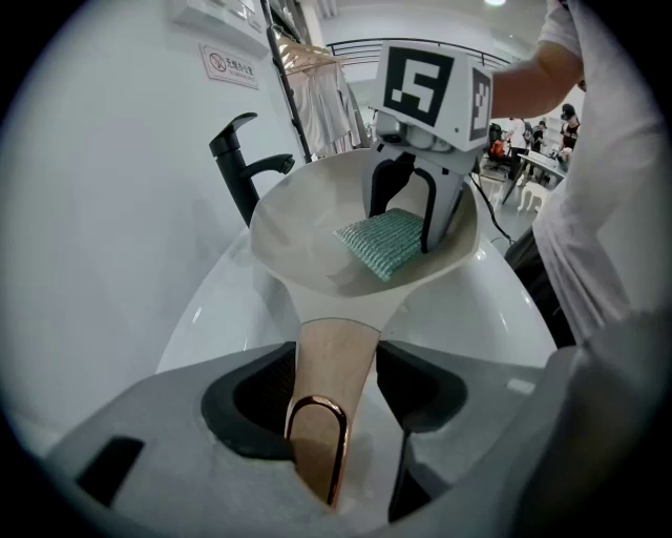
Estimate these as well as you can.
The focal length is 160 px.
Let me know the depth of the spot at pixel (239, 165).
About 192 mm

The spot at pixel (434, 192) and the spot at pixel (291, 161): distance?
About 181 mm

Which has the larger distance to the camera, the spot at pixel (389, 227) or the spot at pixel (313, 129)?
The spot at pixel (313, 129)

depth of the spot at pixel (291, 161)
About 189 mm

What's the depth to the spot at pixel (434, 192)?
About 132 mm

